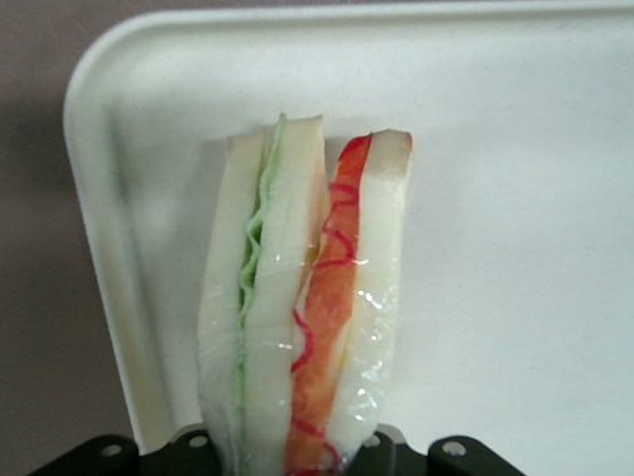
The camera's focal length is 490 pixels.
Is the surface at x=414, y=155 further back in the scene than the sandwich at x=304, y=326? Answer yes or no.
Yes
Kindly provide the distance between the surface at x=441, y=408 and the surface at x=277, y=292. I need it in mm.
I get 135 millimeters.
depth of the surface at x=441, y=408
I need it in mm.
Roughly 215 millimeters from the viewpoint.
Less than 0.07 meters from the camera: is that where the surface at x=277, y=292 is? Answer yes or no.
No
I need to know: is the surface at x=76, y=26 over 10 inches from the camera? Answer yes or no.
No
